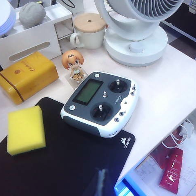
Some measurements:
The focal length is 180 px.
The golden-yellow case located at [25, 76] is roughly 94 millimetres across.
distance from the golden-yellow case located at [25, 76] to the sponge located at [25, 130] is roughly 142 millimetres
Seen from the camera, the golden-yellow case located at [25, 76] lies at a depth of 468 millimetres.
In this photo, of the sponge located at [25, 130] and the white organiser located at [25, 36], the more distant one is the white organiser.
